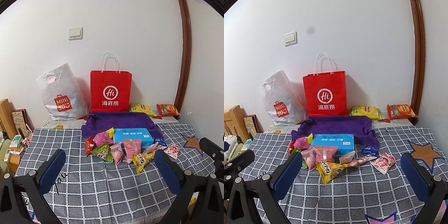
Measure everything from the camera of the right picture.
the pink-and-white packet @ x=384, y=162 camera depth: 12.9 in
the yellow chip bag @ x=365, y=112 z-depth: 26.2 in
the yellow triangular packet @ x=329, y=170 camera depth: 11.8 in
